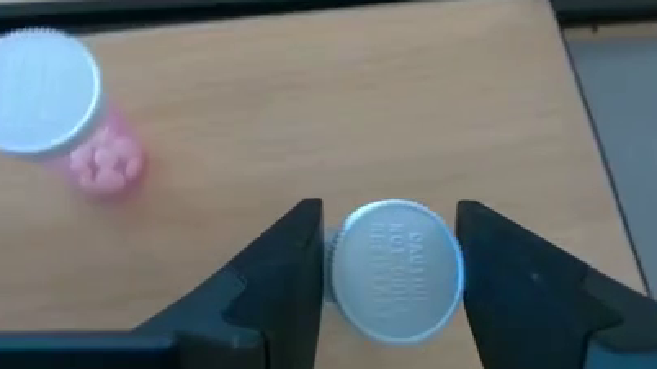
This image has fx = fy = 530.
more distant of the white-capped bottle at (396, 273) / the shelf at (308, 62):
The shelf
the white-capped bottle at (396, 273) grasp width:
2.4 centimeters
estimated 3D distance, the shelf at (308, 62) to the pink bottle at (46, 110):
9.2 centimeters
